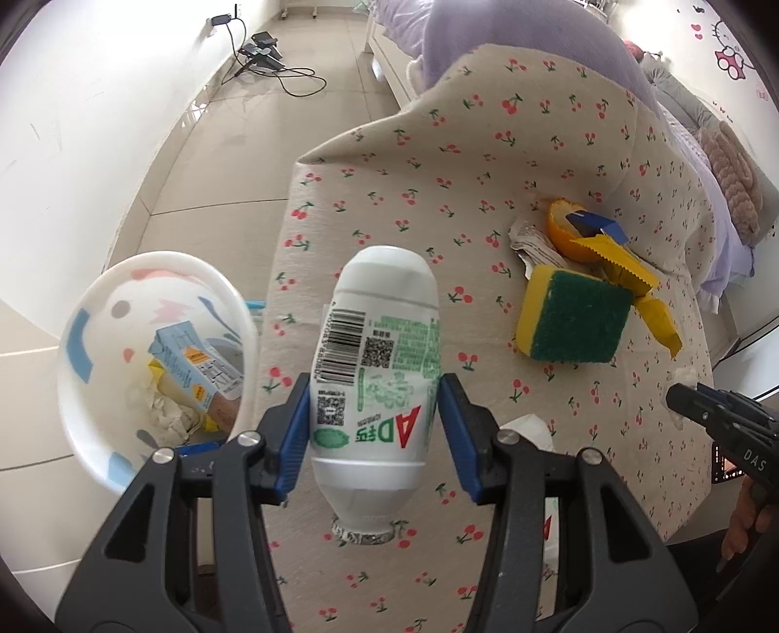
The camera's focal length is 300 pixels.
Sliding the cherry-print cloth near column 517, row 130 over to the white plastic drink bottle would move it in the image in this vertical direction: down.
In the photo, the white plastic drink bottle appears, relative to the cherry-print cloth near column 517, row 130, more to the left.
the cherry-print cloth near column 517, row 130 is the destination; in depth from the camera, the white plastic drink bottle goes farther
